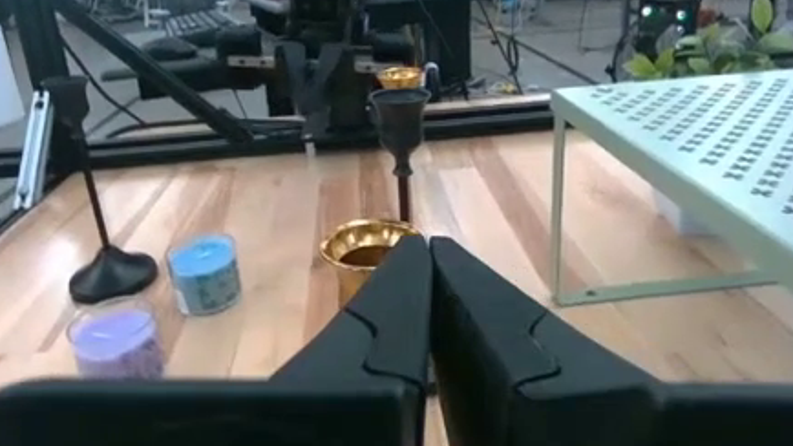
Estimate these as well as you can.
Q: If you stood where the camera is, facing the same way, which way, left or right, would you turn your head to look straight at the black holder at [121, 273]? Return JSON.
A: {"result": "left"}
Q: If the photo were rotated a quarter turn clockwise, would the black holder at [121, 273] end up nearer the bottom or top? Return JSON.
A: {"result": "top"}
Q: Which answer, right or left, is the mistaken side of the gripper where the purple candle sits in the camera view? Return JSON.
A: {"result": "right"}
Q: Sweeping right in the camera image, does the gripper travel toward or away from the purple candle? Return JSON.
A: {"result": "away from"}
